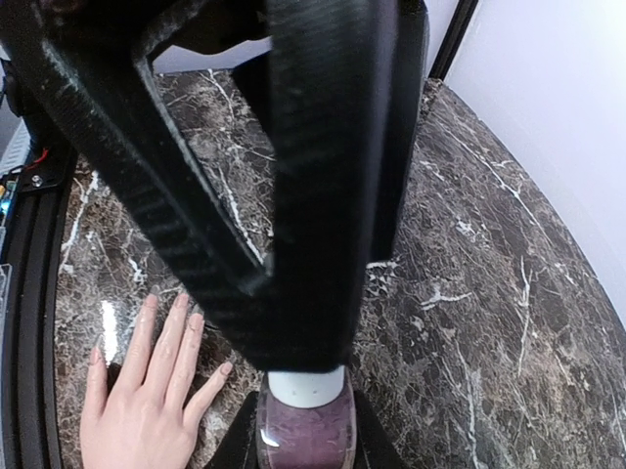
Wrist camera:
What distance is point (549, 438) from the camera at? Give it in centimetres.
23.9

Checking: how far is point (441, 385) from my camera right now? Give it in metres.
0.266

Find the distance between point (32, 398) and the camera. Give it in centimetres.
19.1

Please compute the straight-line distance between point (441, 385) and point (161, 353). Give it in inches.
9.4

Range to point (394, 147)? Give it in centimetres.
8.0

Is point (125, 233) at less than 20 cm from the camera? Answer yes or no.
No

